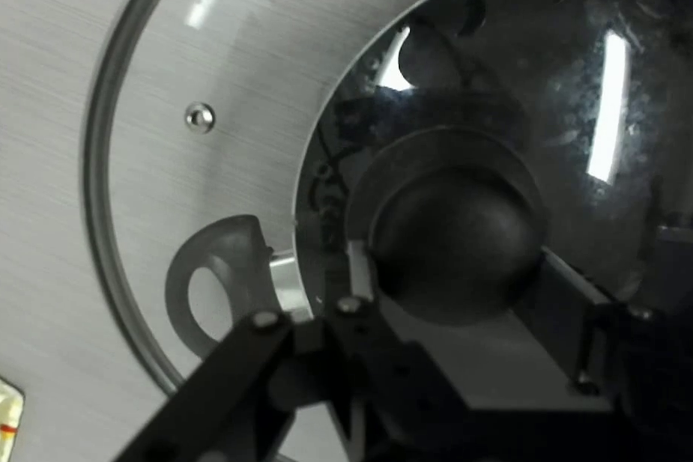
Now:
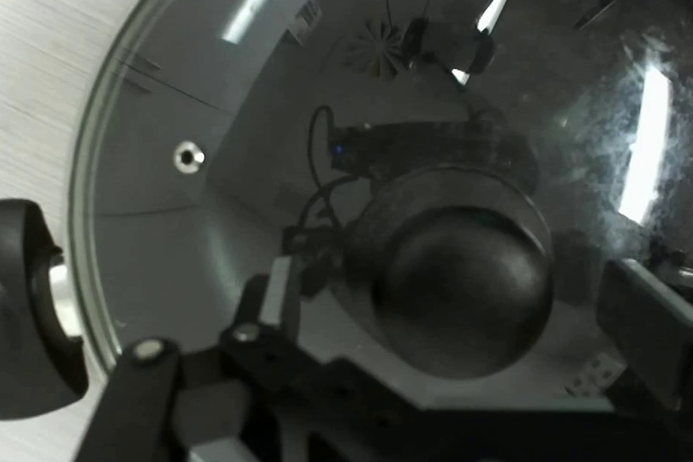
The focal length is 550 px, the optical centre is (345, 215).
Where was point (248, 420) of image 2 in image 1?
on the gripper
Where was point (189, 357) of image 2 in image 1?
on the gripper
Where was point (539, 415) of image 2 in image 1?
on the gripper
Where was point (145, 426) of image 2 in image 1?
on the gripper
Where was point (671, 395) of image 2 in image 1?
on the gripper
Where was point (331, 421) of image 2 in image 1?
on the gripper
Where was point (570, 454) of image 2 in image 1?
on the gripper
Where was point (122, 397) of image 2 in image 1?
on the gripper
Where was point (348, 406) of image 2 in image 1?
on the gripper
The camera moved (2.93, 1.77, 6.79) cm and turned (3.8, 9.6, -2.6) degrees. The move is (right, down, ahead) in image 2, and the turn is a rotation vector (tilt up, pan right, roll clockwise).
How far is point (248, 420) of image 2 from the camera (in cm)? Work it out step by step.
Match in image 1: it moves with the camera, so can't triangulate
Estimated depth ≈ 11.3 cm
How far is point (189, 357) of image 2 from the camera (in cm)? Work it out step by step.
Match in image 1: it moves with the camera, so can't triangulate
Estimated depth ≈ 11.3 cm
